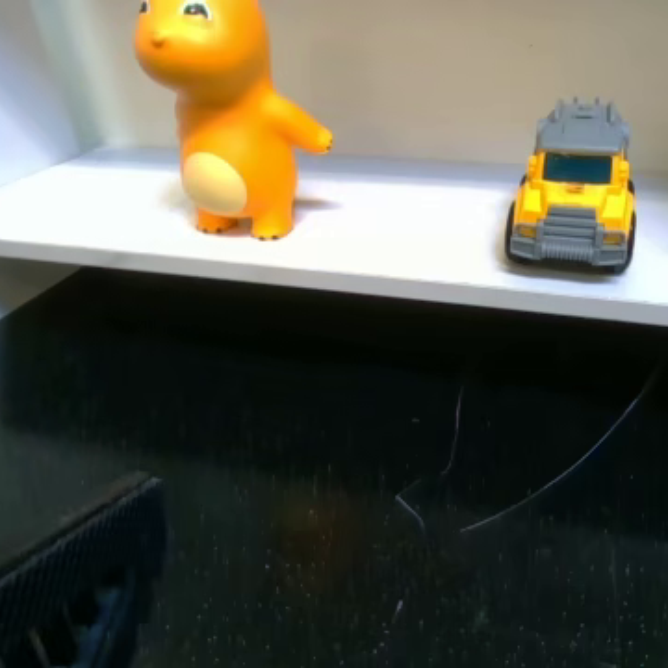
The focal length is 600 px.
[request] If arms enter from the left and right edges of the photo and the nearer arm always does the grasp, should the left arm take the yellow toy truck? Answer in JSON.
[reply] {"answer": "no"}
[request] If each half of the frame held a separate inventory, which half's inventory, right or left, would be missing the yellow toy truck? Answer in JSON.
[reply] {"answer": "left"}
